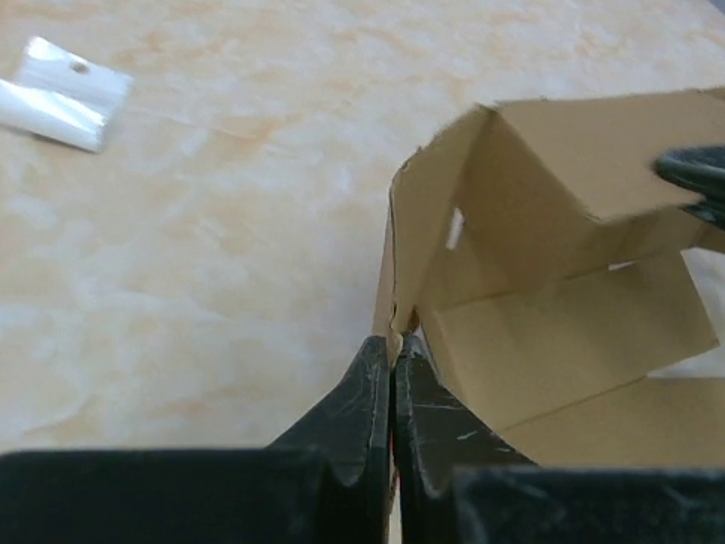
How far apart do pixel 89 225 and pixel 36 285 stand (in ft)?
0.123

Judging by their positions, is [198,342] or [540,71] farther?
[540,71]

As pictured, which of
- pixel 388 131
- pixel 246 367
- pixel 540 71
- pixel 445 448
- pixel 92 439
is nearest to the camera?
pixel 445 448

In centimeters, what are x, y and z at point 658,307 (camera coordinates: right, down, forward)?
(15.3, 1.9, 29.4)

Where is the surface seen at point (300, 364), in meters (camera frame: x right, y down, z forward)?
(-0.027, 0.040, 0.254)

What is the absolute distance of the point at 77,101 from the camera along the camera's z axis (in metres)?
0.294

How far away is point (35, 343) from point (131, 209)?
3.10 inches

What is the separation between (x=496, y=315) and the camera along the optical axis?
0.267 m

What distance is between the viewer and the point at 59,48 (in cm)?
32.5

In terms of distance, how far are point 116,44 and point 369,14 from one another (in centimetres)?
18.3

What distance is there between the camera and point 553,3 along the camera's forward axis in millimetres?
519

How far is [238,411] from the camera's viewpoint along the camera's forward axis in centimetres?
23.7

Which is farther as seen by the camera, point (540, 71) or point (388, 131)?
point (540, 71)

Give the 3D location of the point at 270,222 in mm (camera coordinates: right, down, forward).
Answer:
(-46, -25, 298)

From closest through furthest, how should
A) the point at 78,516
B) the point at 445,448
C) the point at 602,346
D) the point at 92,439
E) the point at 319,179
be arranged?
1. the point at 78,516
2. the point at 445,448
3. the point at 92,439
4. the point at 602,346
5. the point at 319,179

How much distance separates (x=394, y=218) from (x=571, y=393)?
0.149 meters

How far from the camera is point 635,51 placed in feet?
1.635

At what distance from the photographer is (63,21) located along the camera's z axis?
359 mm

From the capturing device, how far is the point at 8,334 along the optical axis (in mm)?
237

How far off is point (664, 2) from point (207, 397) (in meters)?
0.598

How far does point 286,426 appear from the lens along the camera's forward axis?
0.237m

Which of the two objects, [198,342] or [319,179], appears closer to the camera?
[198,342]

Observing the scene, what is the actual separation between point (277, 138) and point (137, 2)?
149 millimetres
